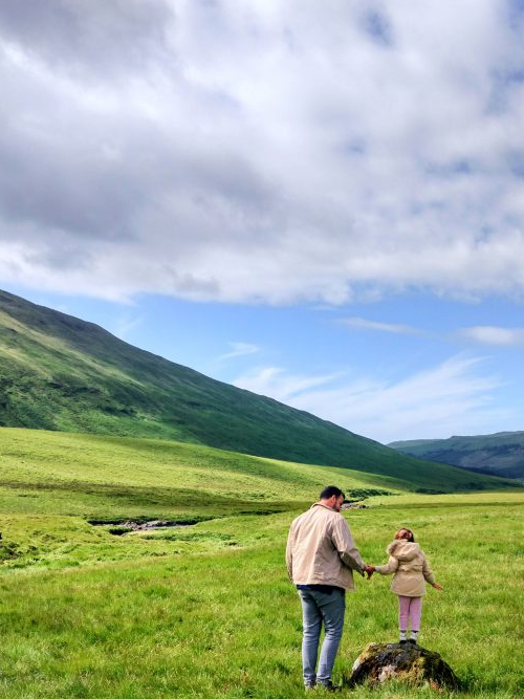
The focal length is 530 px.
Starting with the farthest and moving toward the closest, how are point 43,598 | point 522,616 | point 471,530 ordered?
1. point 471,530
2. point 43,598
3. point 522,616

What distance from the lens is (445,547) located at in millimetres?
24983

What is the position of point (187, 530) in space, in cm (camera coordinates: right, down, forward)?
(-763, 1888, 5242)

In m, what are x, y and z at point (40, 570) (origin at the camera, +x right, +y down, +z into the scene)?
(-11.16, 11.33, 25.89)

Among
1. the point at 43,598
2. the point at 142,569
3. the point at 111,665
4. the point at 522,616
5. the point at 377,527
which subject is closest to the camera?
the point at 111,665

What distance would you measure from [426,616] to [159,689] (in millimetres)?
7658

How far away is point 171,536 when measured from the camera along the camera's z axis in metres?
48.6

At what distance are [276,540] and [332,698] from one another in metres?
28.9

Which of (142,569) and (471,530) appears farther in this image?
(471,530)

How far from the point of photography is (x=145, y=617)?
561 inches

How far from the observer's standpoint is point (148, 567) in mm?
23620

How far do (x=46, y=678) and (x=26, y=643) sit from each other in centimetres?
261

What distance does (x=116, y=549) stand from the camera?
3508cm

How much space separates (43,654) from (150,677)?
3.35 m

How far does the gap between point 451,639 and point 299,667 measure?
377cm

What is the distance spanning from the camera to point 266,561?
22.9 m

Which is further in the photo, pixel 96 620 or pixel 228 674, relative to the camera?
pixel 96 620

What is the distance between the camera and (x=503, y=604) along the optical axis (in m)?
14.1

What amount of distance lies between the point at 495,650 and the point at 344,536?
4738mm

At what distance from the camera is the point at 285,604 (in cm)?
1529

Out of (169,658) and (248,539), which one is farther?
(248,539)

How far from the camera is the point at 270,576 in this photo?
1922cm

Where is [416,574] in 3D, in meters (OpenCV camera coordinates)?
(3.52, 5.20, 11.39)
